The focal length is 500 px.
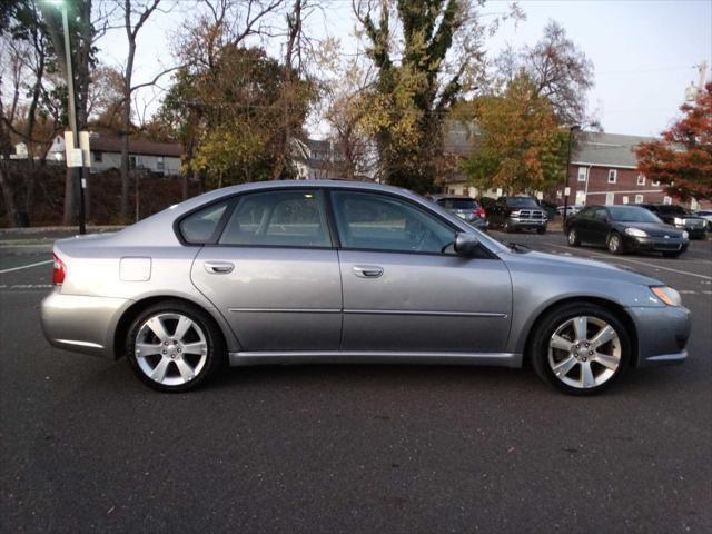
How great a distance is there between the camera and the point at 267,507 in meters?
2.37

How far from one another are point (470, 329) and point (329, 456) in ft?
4.48

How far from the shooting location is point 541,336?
3.59m

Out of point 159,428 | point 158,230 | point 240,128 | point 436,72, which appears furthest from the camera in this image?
point 436,72

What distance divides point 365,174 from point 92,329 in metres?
20.3

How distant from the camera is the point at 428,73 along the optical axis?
26.1 metres

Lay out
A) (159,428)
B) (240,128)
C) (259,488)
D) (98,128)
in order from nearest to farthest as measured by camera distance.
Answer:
(259,488)
(159,428)
(240,128)
(98,128)

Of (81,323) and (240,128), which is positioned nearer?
(81,323)

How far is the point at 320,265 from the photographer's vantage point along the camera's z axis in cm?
352

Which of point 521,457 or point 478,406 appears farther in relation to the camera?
point 478,406

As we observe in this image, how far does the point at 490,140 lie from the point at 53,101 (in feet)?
82.4

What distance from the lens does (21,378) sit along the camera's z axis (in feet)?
12.9

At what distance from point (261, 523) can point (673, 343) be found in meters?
3.15

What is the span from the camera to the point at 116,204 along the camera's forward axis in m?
32.3

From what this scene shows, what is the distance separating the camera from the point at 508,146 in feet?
101

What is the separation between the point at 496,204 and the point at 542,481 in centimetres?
2382

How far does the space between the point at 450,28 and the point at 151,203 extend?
22156mm

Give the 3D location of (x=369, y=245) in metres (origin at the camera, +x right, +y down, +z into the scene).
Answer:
(0.10, -0.16, 3.67)

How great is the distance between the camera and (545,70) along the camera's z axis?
46.0m

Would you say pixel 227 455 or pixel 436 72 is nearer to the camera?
pixel 227 455

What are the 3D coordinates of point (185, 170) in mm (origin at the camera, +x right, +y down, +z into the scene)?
(-7825, -4409, 22906)

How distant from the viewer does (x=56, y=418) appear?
3258 mm

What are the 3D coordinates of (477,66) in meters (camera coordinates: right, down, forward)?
(6.53, -10.76, 26.78)
